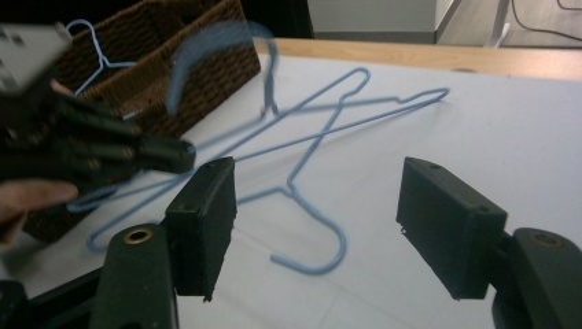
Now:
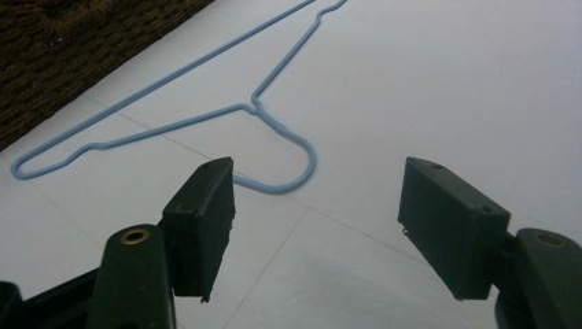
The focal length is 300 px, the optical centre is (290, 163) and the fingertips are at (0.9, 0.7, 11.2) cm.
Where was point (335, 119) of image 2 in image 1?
[361, 204]
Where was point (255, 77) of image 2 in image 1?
[290, 162]
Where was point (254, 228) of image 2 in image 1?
[297, 307]
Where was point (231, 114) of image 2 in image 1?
[270, 196]
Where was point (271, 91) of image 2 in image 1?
[303, 174]
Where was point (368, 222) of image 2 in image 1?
[394, 304]
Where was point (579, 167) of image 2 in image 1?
out of view
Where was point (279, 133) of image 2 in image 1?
[312, 215]
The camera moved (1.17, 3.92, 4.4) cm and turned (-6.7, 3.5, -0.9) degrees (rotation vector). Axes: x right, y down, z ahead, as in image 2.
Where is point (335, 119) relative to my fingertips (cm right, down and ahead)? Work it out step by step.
Same point in image 1: (361, 204)
Lens distortion: small
Corrected for the turn = (361, 204) rotated by (6.7, -3.5, 0.9) degrees = (341, 169)
Disparity in y = 169 - 119 = 50 px
Pixels from centre = 169 - 163 = 6 px
Depth = (focal length * move down - pixels from centre * move ahead) / disparity = (300 * 3.92 - 6 * 4.4) / 50 = (1176 - 26.4) / 50 = 1149.6 / 50 = 23.0 cm
Right of the camera = (x - centre x) * depth / focal length = (335 - 290) * 23.0 / 300 = 3.5 cm
Down from the camera = (y - centre y) * depth / focal length = (119 - 163) * 23.0 / 300 = -3.4 cm
Offset = (right, down, depth) - fingertips = (3.5, -3.4, 23.0) - (0.9, 0.7, 11.2) = (2.6, -4.1, 11.8) cm
Is that point where the fingertips would close? no
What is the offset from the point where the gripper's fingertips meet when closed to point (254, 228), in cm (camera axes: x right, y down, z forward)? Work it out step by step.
Same point in image 1: (297, 307)
Lens distortion: small
Corrected for the turn = (297, 307) rotated by (6.7, -3.5, 0.9) degrees = (277, 266)
Disparity in y = 266 - 228 = 38 px
Pixels from centre = 266 - 163 = 103 px
Depth = (focal length * move down - pixels from centre * move ahead) / disparity = (300 * 3.92 - 103 * 4.4) / 38 = (1176 - 453.2) / 38 = 722.8 / 38 = 19.0 cm
Right of the camera = (x - centre x) * depth / focal length = (254 - 290) * 19.0 / 300 = -2.3 cm
Down from the camera = (y - centre y) * depth / focal length = (228 - 163) * 19.0 / 300 = 4.1 cm
Offset = (right, down, depth) - fingertips = (-2.3, 4.1, 19.0) - (0.9, 0.7, 11.2) = (-3.2, 3.4, 7.8) cm
Is that point where the fingertips would close? no
